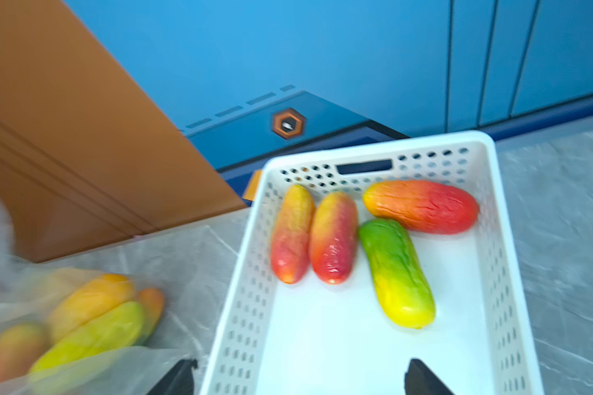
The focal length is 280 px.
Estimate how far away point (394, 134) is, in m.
0.377
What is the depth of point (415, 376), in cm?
8.8
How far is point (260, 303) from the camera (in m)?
0.334
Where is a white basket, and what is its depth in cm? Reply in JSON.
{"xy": [309, 360], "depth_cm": 30.9}
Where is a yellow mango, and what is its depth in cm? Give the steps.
Location: (105, 291)
Endpoints: (78, 288), (95, 317)
Apparent size = √((95 − 78)² + (317 − 288)²) = 34 px
Physical size ≈ 4.3 cm
Distance from the camera = focal length × physical size / apparent size = 280 × 4.3 / 34 = 35.4 cm
